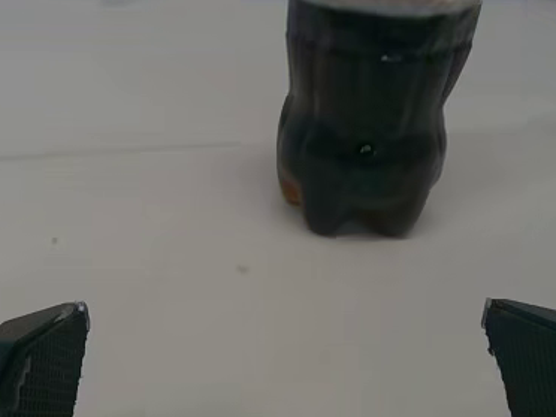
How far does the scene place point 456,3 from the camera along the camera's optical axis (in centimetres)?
19.3

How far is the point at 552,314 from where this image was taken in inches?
3.58

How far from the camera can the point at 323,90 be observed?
0.204 m

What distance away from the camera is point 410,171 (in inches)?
8.48

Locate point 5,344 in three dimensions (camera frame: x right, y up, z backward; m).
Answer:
(-0.034, -0.017, -0.071)

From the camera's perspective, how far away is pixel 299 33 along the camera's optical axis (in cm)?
20.3

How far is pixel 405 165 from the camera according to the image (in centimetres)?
21.4

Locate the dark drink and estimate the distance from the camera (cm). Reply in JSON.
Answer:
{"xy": [365, 129], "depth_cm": 20.6}

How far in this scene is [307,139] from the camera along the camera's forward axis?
0.214 metres

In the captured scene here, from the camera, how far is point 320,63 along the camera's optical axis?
20.0cm
